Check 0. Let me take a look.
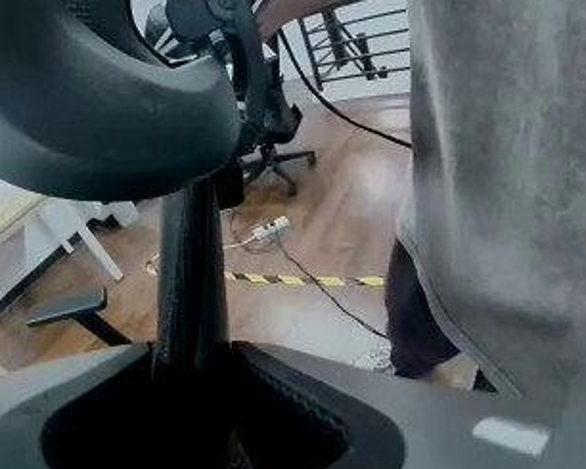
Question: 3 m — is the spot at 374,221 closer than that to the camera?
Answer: Yes.

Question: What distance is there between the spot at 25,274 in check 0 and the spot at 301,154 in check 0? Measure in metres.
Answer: 2.35 m.

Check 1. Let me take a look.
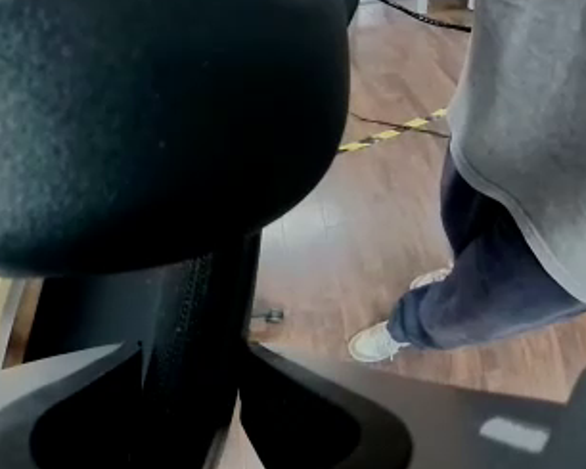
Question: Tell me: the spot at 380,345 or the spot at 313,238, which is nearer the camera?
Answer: The spot at 380,345.

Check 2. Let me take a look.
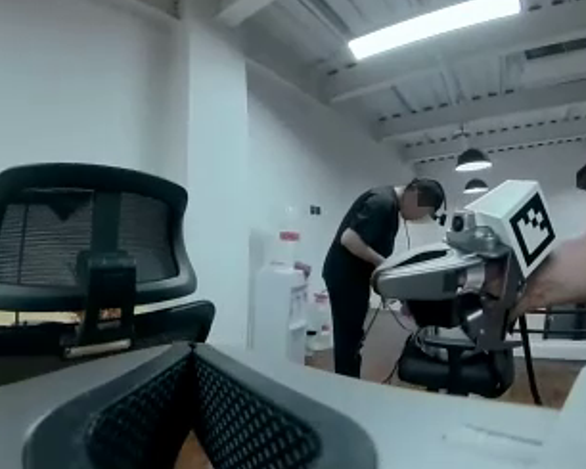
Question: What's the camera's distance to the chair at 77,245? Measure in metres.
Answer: 0.28 m.

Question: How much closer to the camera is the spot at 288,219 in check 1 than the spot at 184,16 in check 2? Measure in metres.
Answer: 0.34 m.

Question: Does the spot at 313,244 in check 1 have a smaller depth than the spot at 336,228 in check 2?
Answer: Yes.

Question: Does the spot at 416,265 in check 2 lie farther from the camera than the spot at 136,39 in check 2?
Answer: No.

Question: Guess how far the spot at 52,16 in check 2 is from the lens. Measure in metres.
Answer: 0.91 m.

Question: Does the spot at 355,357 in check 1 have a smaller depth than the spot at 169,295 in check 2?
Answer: No.

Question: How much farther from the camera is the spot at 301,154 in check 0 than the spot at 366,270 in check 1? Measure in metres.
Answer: 0.98 m.

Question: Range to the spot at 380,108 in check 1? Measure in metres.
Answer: 1.44 m.

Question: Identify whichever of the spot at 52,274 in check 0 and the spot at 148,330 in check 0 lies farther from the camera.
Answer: The spot at 52,274 in check 0.

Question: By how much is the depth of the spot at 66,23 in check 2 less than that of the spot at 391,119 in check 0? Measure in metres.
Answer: 1.26 m.

